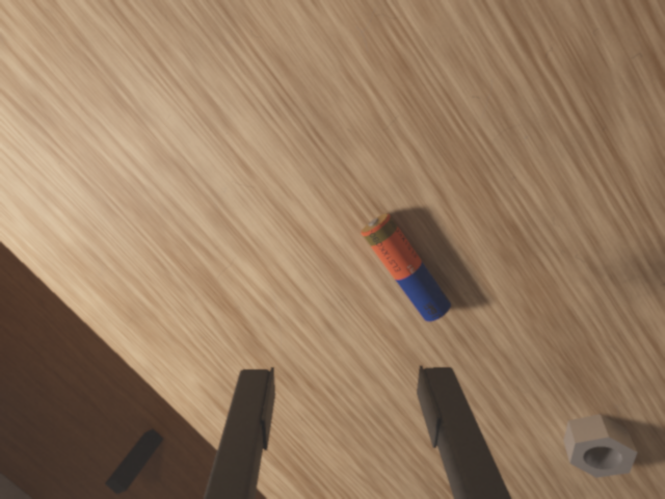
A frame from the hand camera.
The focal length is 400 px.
### If you stretched a string from the spot at pixel <216, 76> straight to the spot at pixel <215, 192>, how long would it be? Round it. Say it as you would aloud.
Seven centimetres.

### Say the depth of the spot at pixel <70, 388>. Round it. Say it as you would aloud.
One hundred seventy-seven centimetres.

### The spot at pixel <495, 415> — depth? Round it. Say it as you would aloud.
Twenty-seven centimetres.

### How far is the nut seen at <595, 436> from me, looking through this camera? Round it. Say it as you would aloud.
Twenty-four centimetres.

